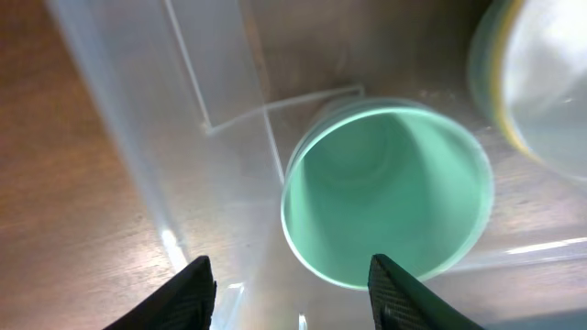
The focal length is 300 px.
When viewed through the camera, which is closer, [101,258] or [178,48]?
[178,48]

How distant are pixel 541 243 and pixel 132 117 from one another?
13.23 inches

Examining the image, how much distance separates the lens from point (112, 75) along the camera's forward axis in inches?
8.37

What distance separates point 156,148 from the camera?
9.08 inches

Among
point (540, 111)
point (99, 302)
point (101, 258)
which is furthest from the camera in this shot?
point (99, 302)

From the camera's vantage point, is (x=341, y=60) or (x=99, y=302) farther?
(x=99, y=302)

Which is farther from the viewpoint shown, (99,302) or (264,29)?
(99,302)

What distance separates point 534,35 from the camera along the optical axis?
0.179 meters

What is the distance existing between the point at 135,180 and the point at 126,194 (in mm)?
17

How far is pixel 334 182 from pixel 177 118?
126 millimetres

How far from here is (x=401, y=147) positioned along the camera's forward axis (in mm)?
205

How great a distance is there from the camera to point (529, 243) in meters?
0.238

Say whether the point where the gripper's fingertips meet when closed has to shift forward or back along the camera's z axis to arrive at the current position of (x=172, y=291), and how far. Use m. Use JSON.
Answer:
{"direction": "back", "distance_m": 0.026}

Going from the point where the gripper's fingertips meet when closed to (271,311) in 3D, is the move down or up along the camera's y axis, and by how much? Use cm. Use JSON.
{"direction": "down", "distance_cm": 10.5}

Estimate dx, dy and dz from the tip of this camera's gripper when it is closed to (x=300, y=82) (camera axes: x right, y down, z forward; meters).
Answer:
(0.005, -0.091, 0.110)

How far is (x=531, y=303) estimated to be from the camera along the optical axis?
0.259m

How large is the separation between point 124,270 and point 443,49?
1.053ft

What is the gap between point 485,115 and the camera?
0.204 meters

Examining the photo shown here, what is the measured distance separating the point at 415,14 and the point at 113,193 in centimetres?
26.5

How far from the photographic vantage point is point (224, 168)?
233 mm

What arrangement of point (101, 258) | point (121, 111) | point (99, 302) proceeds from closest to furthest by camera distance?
point (121, 111), point (101, 258), point (99, 302)

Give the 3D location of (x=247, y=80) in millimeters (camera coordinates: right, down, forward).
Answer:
(-33, -60, 207)

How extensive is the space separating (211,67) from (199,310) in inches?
6.61

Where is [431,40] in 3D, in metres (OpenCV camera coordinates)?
(0.088, -0.081, 0.190)

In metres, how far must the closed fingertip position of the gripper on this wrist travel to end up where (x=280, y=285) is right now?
0.191

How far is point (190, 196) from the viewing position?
24.4cm

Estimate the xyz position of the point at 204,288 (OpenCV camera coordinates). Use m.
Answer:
(-0.026, 0.036, 0.087)
